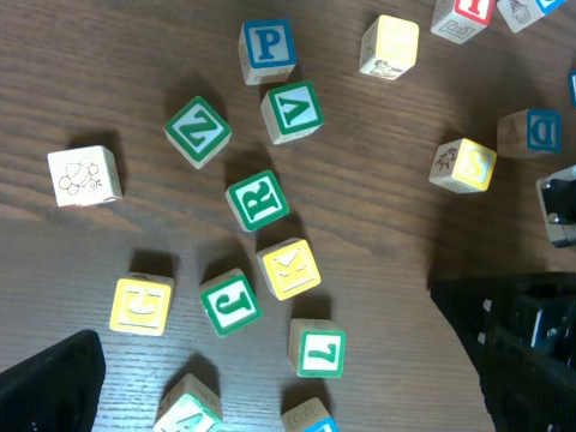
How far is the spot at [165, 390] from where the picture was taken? Roughly 25.5cm.
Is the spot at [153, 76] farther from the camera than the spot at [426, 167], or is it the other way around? I think the spot at [426, 167].
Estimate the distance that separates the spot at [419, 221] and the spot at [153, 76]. Best guess: 21.6cm.
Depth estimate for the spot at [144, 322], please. It's 22.4cm away.
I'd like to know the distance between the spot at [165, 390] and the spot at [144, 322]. About 6.2cm apart.
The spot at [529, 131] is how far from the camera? The depth is 28.4cm.
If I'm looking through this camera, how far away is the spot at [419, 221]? About 29.7cm.
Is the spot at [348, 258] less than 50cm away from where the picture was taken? Yes
